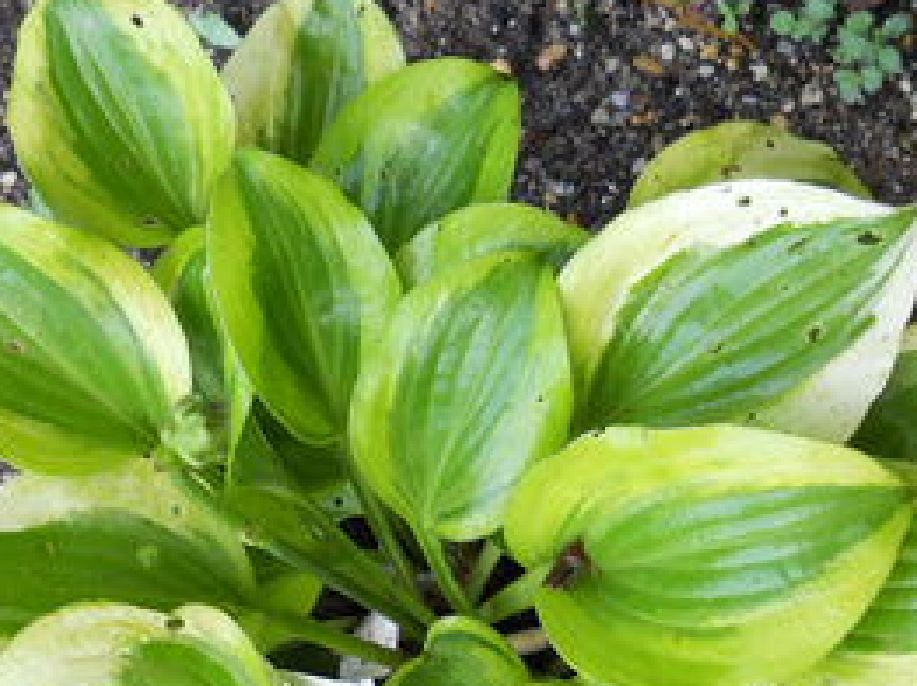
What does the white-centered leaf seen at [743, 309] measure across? 4.4 centimeters
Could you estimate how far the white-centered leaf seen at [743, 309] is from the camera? 40.3 centimeters
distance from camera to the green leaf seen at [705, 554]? 37.8 centimeters
